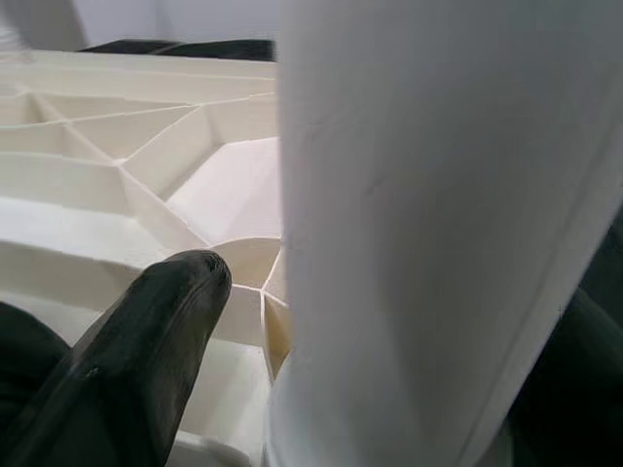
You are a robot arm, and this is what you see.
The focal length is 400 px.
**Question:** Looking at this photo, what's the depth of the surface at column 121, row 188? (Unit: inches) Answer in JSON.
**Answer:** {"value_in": 9.0}

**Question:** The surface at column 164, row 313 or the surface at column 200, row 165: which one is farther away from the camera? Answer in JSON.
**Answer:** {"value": "surface at column 200, row 165"}

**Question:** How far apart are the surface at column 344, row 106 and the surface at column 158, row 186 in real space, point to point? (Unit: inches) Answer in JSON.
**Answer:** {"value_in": 8.6}

